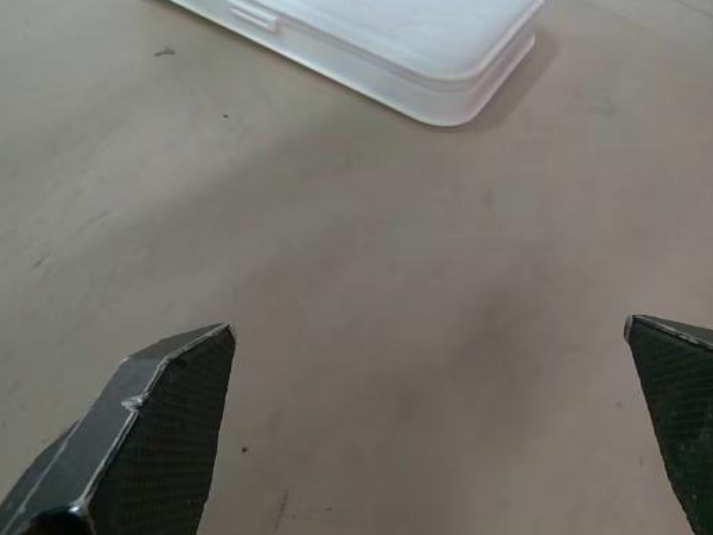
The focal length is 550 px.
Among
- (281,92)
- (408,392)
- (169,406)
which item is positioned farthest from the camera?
(281,92)

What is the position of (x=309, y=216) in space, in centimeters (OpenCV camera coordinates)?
(-1.5, -1.7, 18.2)

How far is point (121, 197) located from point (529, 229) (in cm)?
13.5

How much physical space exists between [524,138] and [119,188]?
0.15 meters

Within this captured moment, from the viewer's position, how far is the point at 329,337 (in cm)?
15.4

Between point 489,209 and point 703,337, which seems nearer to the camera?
point 703,337

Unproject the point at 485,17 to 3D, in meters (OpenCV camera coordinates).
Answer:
(0.049, -0.095, 0.206)

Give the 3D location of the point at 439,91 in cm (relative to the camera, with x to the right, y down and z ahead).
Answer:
(3.0, -6.3, 19.6)

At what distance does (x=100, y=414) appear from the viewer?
67 millimetres

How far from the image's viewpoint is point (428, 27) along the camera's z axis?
20.0cm

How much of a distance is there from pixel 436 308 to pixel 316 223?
0.05 metres

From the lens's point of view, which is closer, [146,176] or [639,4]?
[146,176]

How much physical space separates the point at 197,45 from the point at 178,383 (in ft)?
0.64

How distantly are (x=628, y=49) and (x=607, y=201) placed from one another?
4.07 inches

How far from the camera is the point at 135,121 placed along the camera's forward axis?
20.5 centimetres

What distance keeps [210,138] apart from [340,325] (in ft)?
0.30

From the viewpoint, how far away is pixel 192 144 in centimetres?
19.9

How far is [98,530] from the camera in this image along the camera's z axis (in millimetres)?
58

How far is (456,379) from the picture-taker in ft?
0.47

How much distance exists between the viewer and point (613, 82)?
0.762 ft

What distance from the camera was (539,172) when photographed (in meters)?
0.20

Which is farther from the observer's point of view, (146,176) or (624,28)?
(624,28)

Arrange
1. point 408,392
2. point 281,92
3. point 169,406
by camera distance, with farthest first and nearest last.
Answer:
point 281,92 → point 408,392 → point 169,406
